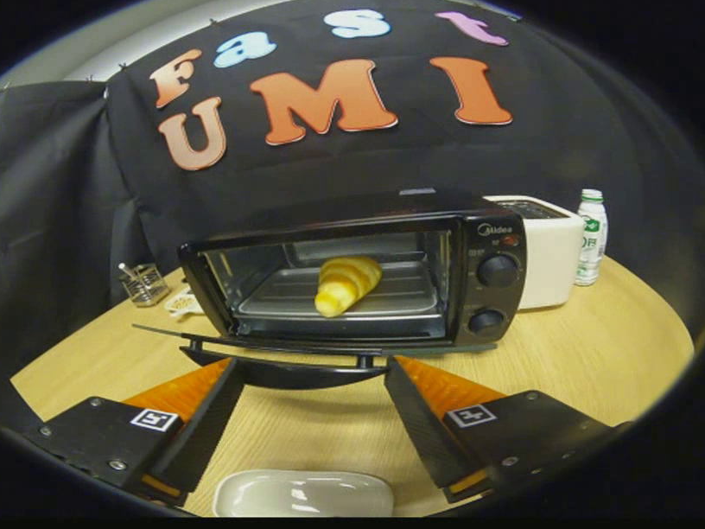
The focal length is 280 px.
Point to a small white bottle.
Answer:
[590,236]

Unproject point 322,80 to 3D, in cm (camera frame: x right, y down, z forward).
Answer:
(-6.1, -59.5, 63.5)

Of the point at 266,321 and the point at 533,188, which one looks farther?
the point at 533,188

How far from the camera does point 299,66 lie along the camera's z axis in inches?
24.19

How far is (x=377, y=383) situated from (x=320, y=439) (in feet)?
0.300

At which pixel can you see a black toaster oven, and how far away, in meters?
(488, 236), 0.218 meters

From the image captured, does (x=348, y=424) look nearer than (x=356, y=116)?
Yes

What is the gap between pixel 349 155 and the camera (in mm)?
750

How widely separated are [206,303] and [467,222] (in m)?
0.300

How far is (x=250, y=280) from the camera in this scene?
371 mm

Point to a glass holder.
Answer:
[142,283]

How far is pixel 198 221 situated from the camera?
3.056ft

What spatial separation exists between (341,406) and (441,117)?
784mm

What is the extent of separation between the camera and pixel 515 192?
725 millimetres

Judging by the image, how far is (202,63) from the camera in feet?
1.994

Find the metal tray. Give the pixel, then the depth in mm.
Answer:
(409, 296), 321 mm

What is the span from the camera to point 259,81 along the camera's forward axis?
2.122ft

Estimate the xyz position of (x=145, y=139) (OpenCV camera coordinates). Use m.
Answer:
(-0.769, -0.561, 0.762)

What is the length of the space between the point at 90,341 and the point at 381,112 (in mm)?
961

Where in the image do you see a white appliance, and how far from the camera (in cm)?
[548, 253], 30.2 cm

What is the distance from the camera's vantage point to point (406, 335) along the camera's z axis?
29.7 centimetres

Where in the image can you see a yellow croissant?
[345,283]

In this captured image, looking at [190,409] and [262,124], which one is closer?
[190,409]
